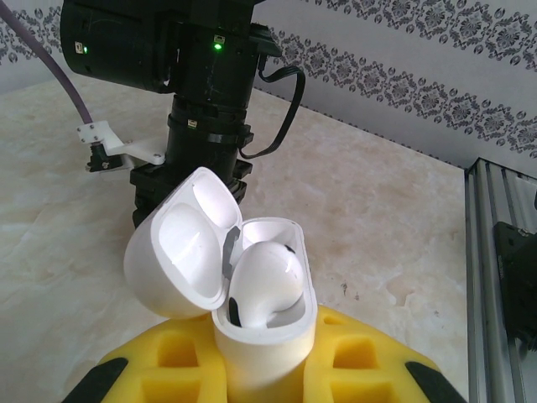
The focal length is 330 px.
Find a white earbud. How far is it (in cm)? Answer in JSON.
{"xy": [267, 280], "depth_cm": 6.4}
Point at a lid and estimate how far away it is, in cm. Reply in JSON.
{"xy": [181, 252], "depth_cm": 6.4}
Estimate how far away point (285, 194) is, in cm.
44.7
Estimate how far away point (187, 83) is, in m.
0.228
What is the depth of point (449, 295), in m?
0.367
